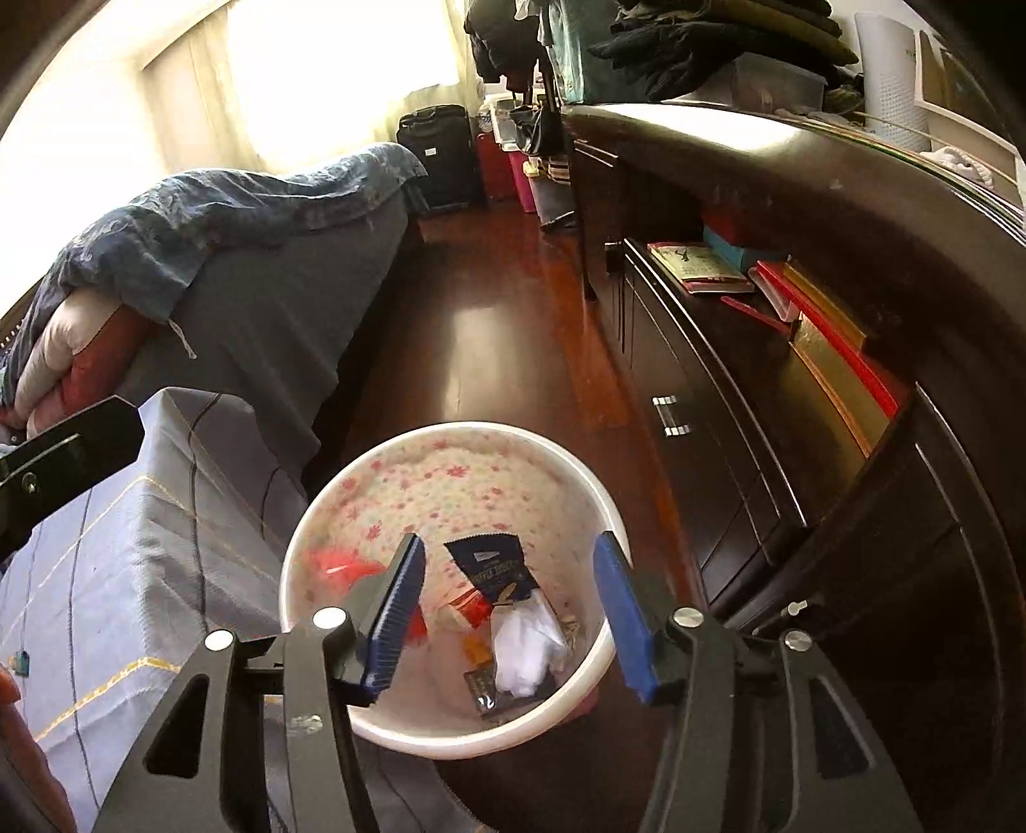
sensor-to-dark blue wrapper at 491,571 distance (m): 0.39
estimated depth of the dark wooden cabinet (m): 0.35
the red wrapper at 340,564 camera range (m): 0.27
